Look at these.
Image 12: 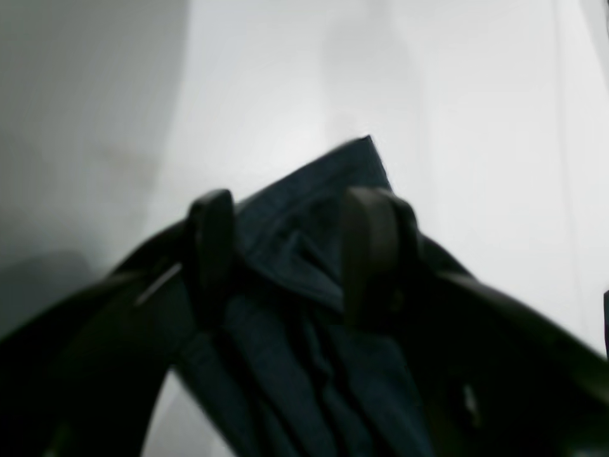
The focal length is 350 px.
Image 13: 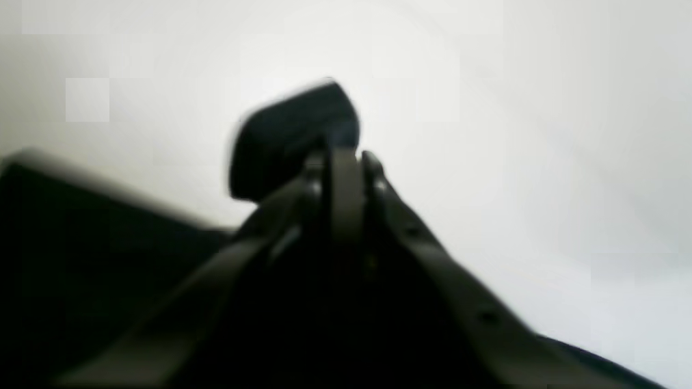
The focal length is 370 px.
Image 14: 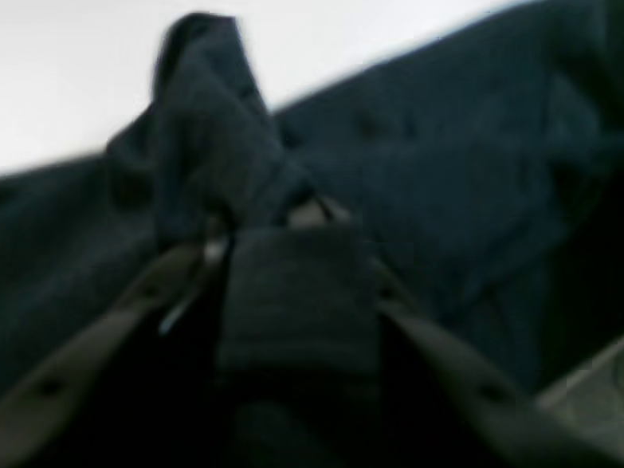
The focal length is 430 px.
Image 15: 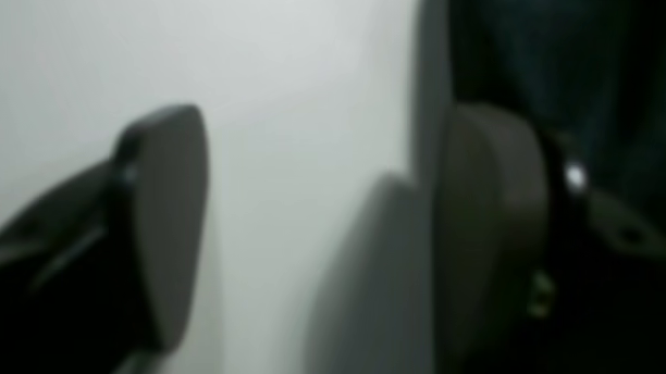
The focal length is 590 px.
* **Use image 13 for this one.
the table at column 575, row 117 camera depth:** 0.34 m
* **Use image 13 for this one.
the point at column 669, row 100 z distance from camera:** 0.38 m
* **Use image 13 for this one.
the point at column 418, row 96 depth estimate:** 0.30 m
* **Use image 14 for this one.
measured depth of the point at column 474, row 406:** 0.06 m
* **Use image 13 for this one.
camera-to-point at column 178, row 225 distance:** 0.23 m
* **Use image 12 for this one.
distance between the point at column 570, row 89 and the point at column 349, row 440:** 0.46 m
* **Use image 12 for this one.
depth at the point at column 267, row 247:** 0.19 m
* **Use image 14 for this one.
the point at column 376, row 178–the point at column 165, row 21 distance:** 0.12 m
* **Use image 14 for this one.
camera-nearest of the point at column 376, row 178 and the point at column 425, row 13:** the point at column 376, row 178
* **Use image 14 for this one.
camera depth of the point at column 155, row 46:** 0.19 m
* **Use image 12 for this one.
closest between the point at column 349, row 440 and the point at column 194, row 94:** the point at column 194, row 94
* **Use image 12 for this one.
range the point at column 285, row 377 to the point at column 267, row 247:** 0.08 m
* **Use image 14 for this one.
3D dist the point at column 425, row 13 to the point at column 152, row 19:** 0.14 m
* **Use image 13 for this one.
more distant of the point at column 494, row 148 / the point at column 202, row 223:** the point at column 494, row 148
